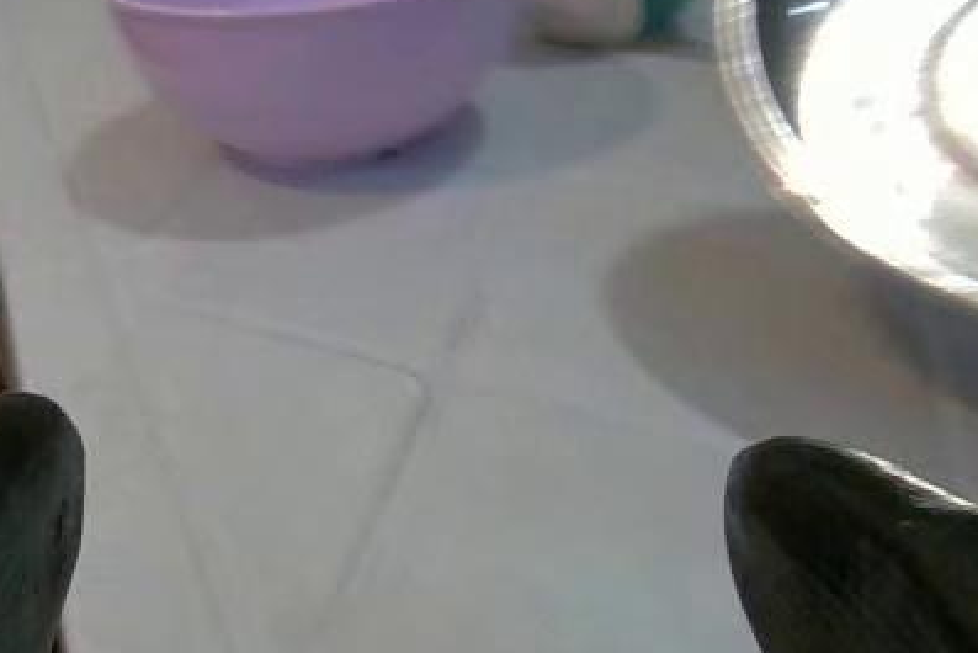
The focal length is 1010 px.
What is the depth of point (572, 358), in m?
0.244
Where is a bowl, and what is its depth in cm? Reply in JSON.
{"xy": [323, 28], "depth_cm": 27.7}
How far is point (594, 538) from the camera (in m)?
0.199
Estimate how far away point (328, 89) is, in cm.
29.4
